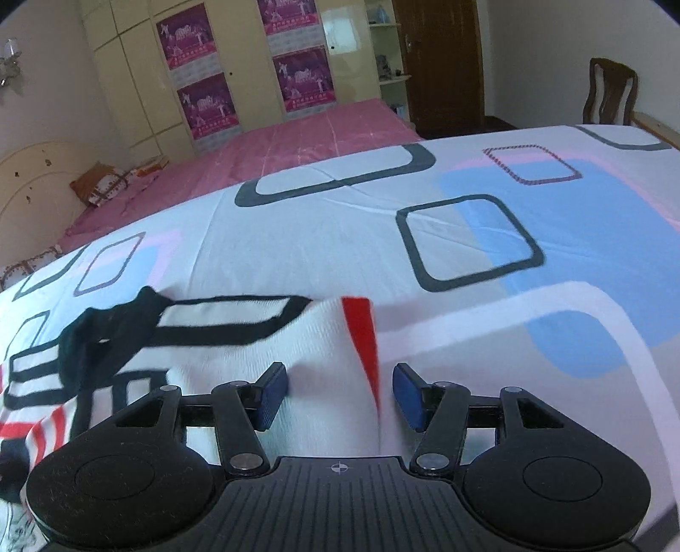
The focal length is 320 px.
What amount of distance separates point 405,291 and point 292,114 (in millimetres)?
2389

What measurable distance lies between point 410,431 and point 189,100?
2616 mm

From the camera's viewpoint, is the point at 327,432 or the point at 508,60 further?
the point at 508,60

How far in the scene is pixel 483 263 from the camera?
217 millimetres

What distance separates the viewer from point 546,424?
6.7cm

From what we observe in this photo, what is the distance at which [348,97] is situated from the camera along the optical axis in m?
2.112

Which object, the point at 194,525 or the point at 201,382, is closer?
the point at 194,525

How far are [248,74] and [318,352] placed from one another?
8.049 ft

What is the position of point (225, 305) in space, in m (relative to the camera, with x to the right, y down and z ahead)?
(-0.088, 0.010, 0.232)

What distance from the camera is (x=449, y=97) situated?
2555 mm

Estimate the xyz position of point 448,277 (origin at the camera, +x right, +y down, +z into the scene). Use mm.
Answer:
(77, -11, 216)

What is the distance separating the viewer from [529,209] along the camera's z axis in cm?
25.3

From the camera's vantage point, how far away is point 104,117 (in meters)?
1.663

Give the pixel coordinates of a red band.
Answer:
[361,335]

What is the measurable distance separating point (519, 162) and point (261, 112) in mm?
2290

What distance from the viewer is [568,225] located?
22.6 centimetres

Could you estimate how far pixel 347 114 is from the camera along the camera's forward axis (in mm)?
1489

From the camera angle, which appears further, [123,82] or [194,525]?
[123,82]
